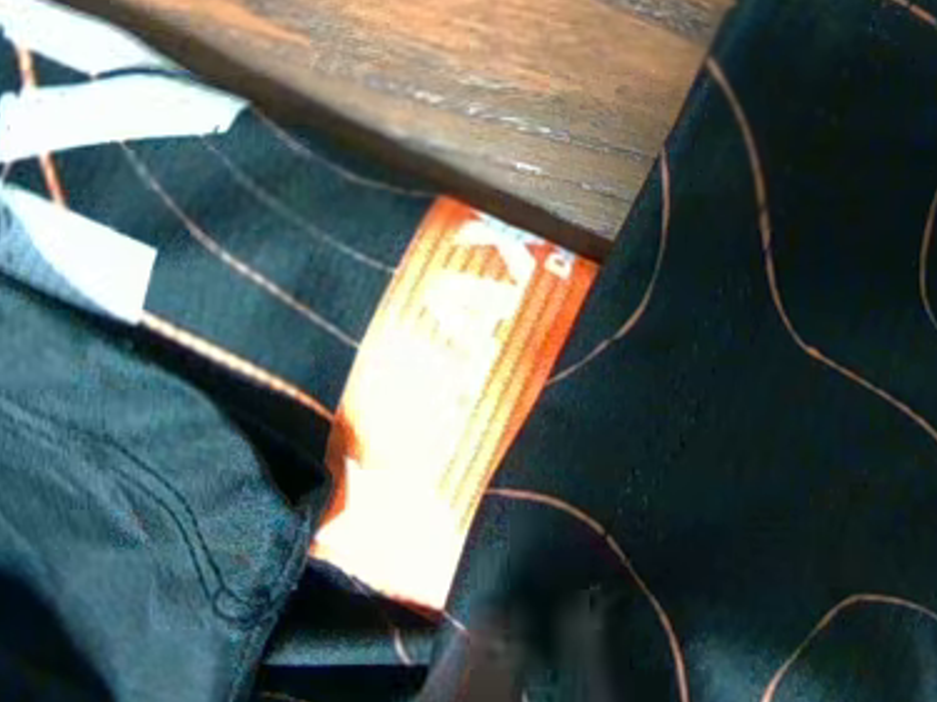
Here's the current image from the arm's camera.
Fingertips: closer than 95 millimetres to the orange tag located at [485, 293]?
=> yes
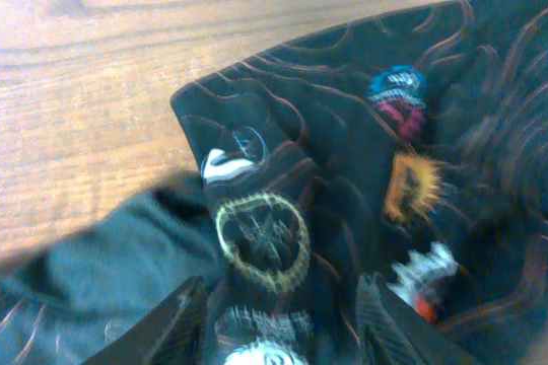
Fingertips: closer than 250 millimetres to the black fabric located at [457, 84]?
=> yes
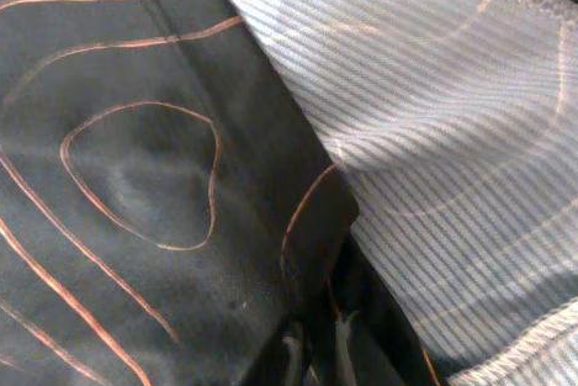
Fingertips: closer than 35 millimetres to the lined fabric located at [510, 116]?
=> no
